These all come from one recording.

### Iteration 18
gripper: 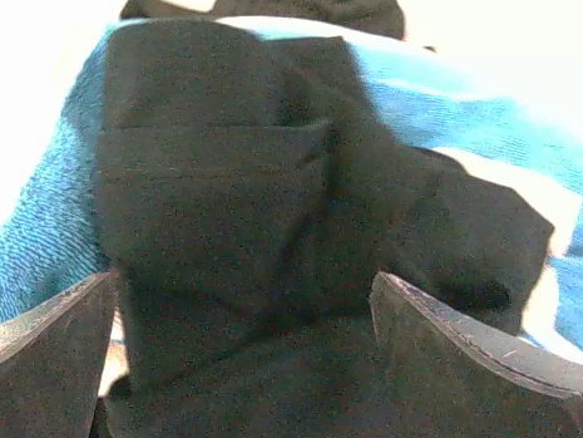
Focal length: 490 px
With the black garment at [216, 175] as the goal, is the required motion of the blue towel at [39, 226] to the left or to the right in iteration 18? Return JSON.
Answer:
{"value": "right"}

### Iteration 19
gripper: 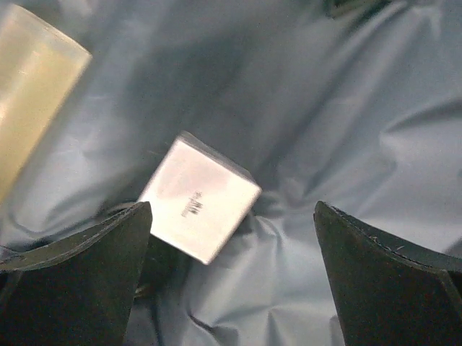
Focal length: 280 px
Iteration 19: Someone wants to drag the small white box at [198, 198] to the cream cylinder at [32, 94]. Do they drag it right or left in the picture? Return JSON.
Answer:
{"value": "left"}
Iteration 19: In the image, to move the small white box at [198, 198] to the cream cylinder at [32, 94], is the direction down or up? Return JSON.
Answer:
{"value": "up"}
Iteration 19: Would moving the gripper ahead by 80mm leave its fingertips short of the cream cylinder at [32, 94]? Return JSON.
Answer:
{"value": false}
